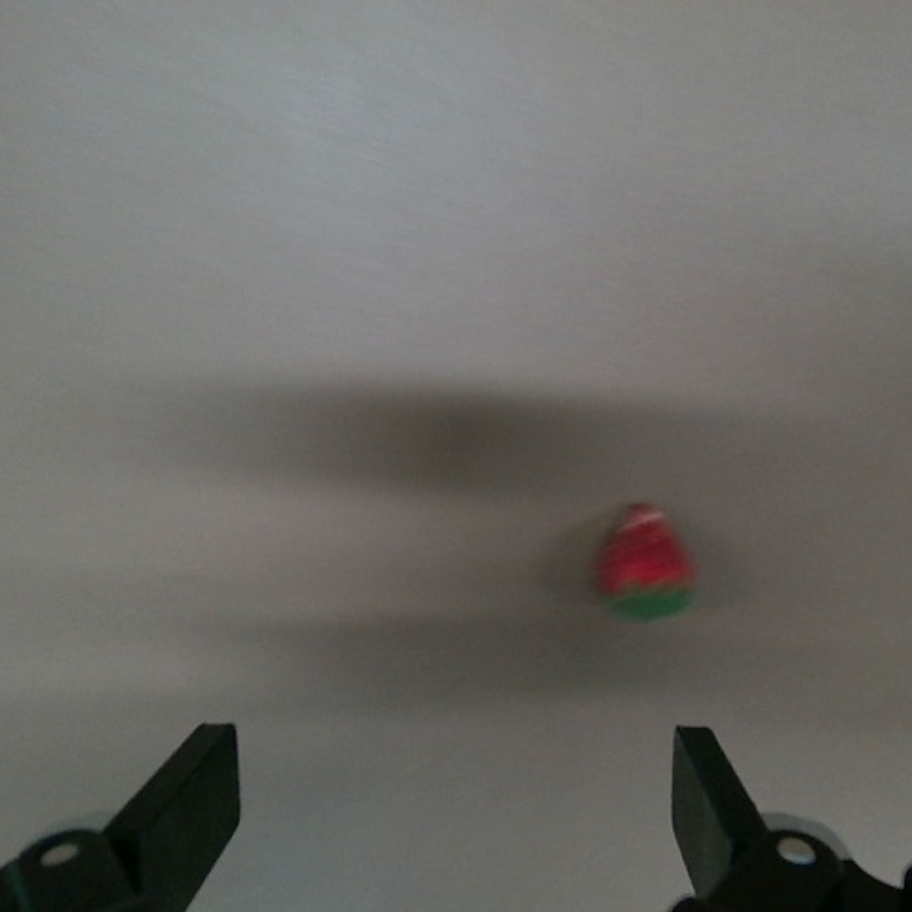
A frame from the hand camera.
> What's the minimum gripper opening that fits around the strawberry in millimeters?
31
